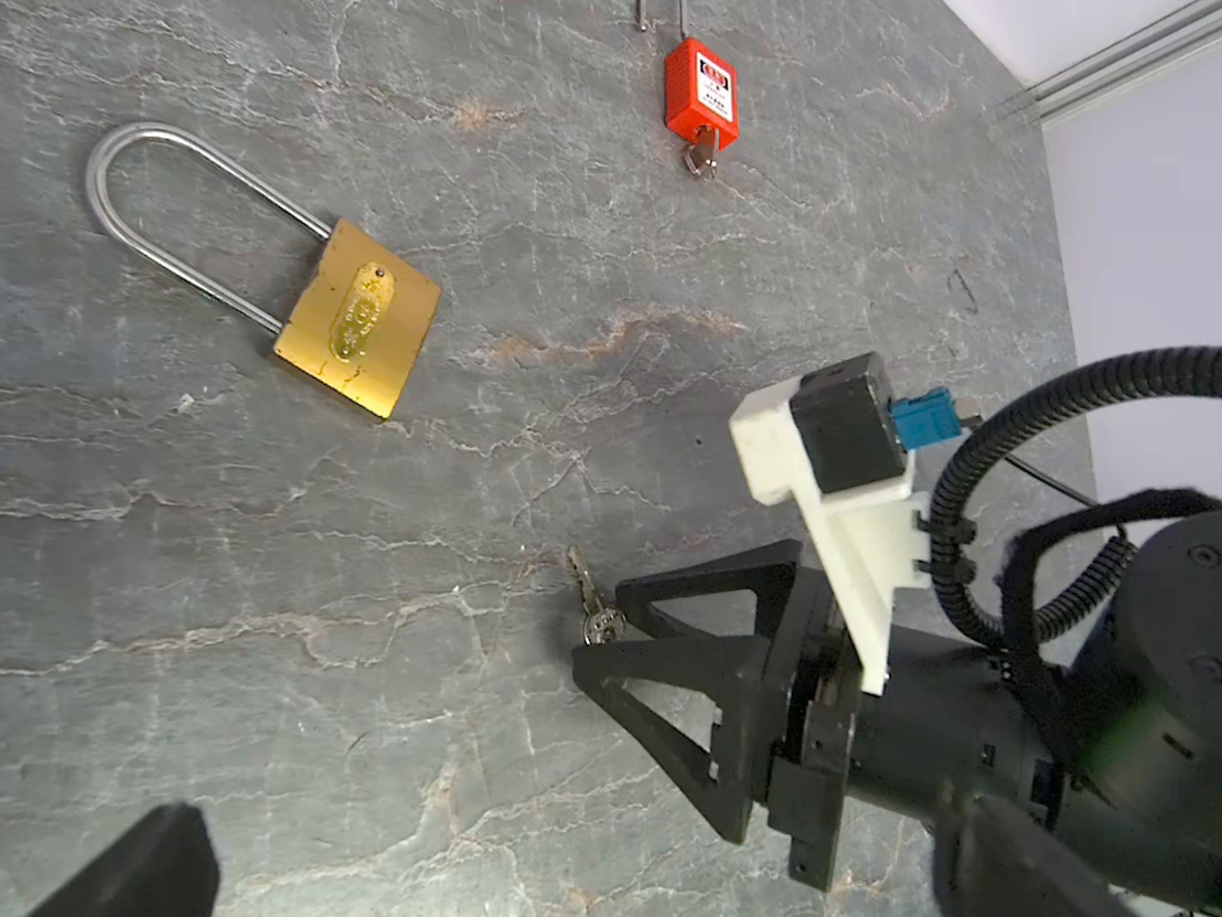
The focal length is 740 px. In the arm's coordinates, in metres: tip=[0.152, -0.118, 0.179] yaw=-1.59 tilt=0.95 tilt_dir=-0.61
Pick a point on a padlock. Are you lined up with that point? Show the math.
Padlock: pixel (353, 333)
Spot straight below the gripper: (203, 739)
Offset right in the image ≈ 0.030 m
Offset up in the image ≈ 0.123 m
Image right, in the arm's axes = (cos(yaw), sin(yaw)) = (cos(-1.59), sin(-1.59)) = (-0.019, -1.000)
Image up, in the arm's axes = (-sin(yaw), cos(yaw)) = (1.000, -0.019)
Move = offset right * image right + offset up * image up = 0.030 * (-0.019, -1.000) + 0.123 * (1.000, -0.019) = (0.122, -0.032) m
Target = tip + move = (0.152, -0.118) + (0.122, -0.032) = (0.274, -0.150) m
Distance to move = sqrt(0.122^2 + (-0.032)^2) = 0.126 m
Lined up (within 0.02 m)? 0.126 >= 0.02, so no
